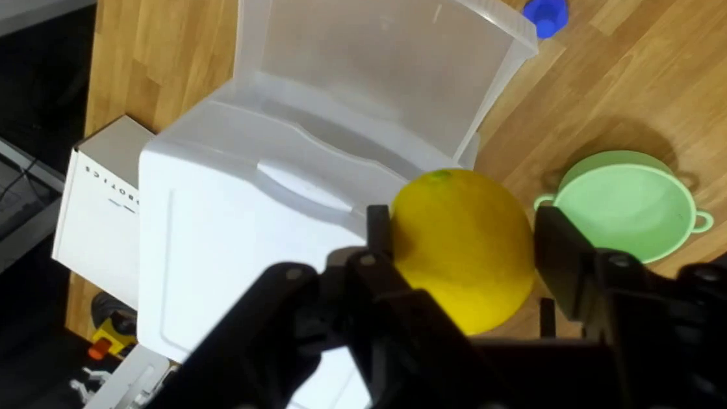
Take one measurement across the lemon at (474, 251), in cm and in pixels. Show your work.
Physical size ≈ 5.8 cm
Opposite edges: (403, 187), (526, 298)
Size in pixels = sqrt((526 - 403)^2 + (298 - 187)^2) = 166 px
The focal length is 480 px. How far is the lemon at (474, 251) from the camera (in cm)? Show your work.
Distance from the camera = focal length * physical size / size in pixels = 480 * 5.8 / 166 = 16.8 cm
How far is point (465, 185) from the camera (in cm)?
17.4
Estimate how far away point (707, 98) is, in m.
0.529
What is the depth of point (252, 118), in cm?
44.4
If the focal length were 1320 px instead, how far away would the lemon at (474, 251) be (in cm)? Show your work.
Distance from the camera = focal length * physical size / size in pixels = 1320 * 5.8 / 166 = 46.1 cm
